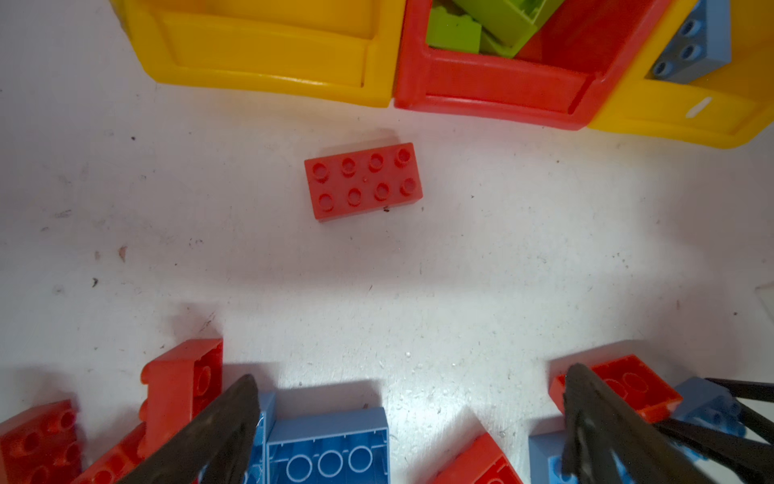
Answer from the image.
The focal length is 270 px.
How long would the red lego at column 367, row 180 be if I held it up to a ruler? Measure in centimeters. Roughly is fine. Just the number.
6
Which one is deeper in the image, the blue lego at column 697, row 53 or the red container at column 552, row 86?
blue lego
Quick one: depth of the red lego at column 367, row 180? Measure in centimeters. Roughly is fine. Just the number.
16
